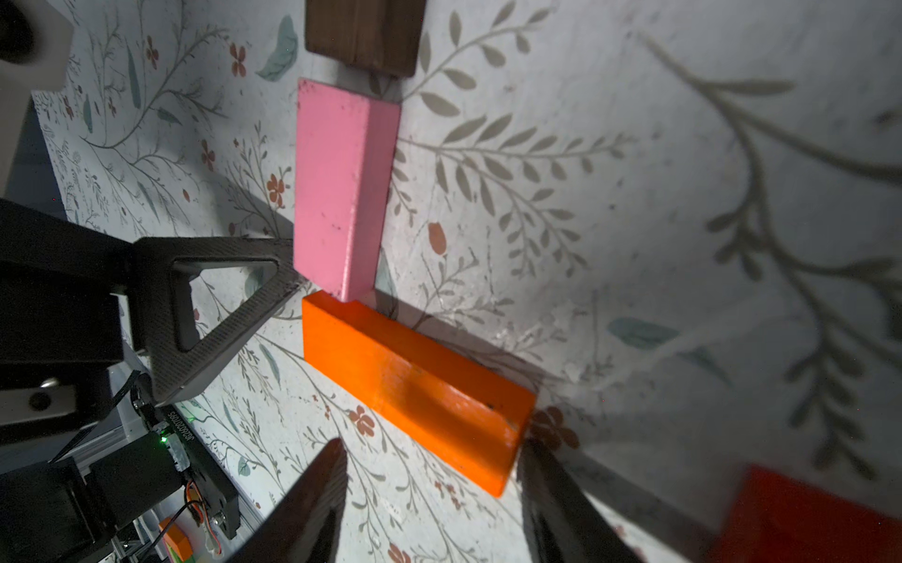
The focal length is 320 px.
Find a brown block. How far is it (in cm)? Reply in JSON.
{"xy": [361, 32], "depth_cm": 7.7}
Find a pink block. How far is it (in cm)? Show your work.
Pixel: (346, 124)
Edges: (321, 287), (350, 92)
Size in the image = sqrt((350 - 321)^2 + (287 - 92)^2) = 197 px
Real size ≈ 5.9 cm
Depth = focal length * real size / size in the image = 320 * 5.9 / 197 = 9.6 cm
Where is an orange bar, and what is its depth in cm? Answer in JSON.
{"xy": [449, 401], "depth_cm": 9.3}
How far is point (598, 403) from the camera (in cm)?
8.3
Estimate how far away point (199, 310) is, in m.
0.222
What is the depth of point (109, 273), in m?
0.117
